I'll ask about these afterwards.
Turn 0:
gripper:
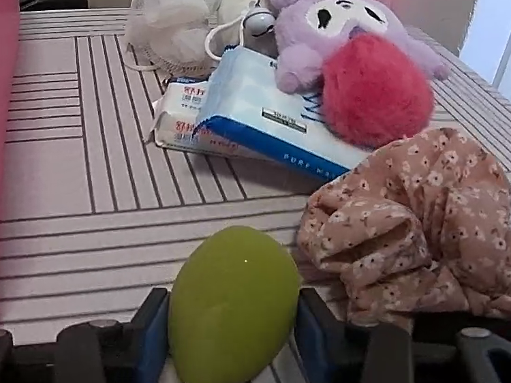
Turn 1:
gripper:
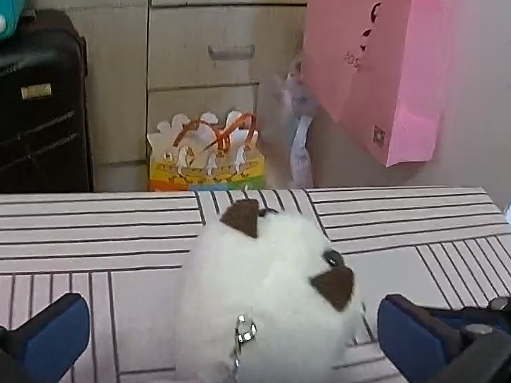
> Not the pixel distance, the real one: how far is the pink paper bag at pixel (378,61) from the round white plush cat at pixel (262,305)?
56.3 cm
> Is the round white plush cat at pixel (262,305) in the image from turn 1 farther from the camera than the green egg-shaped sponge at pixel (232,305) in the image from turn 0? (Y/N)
Y
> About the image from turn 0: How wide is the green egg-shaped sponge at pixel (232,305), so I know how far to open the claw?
3.9 cm
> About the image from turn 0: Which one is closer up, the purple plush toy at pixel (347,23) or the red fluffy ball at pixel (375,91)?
the red fluffy ball
